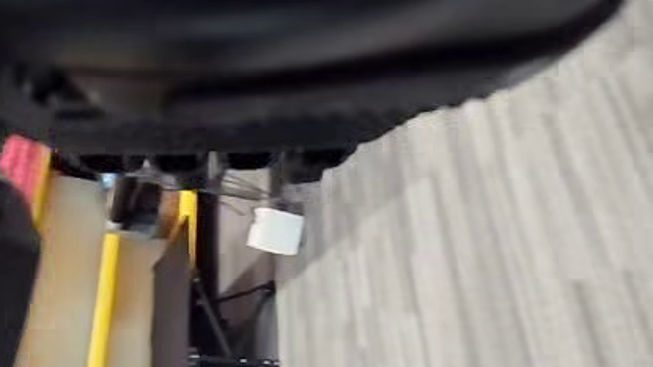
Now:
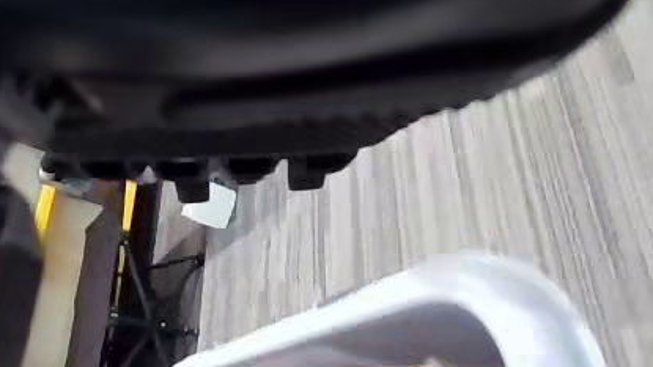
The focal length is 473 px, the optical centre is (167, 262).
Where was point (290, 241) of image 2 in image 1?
[372, 266]
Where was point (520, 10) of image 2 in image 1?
on the gripper
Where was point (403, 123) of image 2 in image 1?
on the gripper
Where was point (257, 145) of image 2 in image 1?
on the gripper
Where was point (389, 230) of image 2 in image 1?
[489, 251]
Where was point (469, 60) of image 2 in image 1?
on the gripper
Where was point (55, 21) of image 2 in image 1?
on the gripper
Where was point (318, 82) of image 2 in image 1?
on the gripper
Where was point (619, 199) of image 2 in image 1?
out of view
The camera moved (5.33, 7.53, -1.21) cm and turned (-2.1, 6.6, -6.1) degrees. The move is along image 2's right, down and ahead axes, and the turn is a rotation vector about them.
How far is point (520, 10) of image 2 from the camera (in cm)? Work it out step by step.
Match in image 1: it moves with the camera, so can't triangulate
Depth by eye ~ 4.8 cm
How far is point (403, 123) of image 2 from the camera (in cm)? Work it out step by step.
Match in image 1: it moves with the camera, so can't triangulate
Depth by eye ~ 7.0 cm
